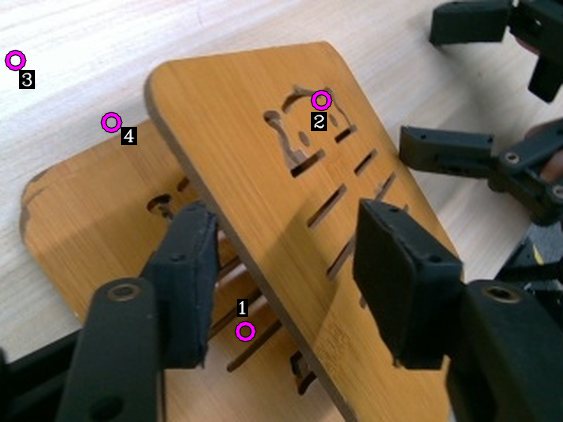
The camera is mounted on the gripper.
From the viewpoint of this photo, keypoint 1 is 0.14m away.
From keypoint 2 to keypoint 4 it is 0.09m.
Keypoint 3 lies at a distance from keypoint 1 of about 0.13m.
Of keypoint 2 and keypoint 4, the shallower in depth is keypoint 4.
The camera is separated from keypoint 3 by 0.13m.
